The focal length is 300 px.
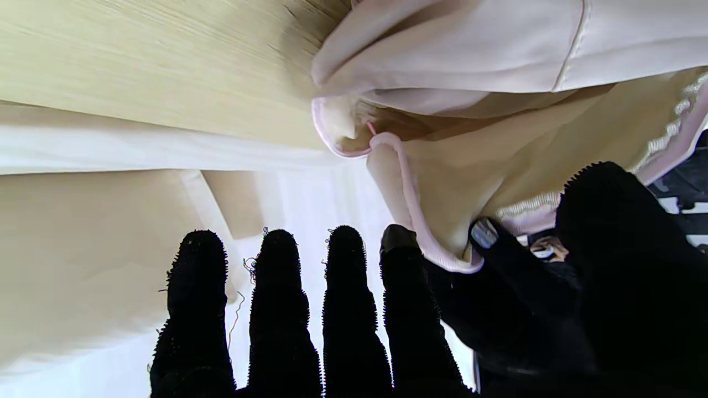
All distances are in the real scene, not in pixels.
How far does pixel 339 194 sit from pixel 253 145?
0.254 m

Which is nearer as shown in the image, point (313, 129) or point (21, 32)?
point (21, 32)

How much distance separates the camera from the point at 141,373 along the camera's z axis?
1.216ft

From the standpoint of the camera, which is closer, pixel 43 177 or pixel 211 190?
pixel 43 177

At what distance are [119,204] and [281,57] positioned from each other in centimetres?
29.9

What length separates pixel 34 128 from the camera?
13.12 inches

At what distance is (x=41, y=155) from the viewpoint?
1.118 ft

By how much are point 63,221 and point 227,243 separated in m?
0.197

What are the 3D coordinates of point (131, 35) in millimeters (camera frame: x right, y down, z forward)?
(-166, -125, 229)

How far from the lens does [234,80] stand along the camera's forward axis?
31.6 cm

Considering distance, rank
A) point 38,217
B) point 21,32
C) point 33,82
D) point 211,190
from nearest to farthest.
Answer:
point 21,32, point 33,82, point 38,217, point 211,190

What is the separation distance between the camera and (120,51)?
247mm

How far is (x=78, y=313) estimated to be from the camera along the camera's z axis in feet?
1.108

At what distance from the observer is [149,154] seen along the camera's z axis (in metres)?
0.423

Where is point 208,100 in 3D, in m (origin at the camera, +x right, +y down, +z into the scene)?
(-0.166, -0.116, 0.358)

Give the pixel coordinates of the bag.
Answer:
[410,210]

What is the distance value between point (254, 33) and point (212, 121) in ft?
0.713

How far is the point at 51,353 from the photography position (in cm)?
31.5
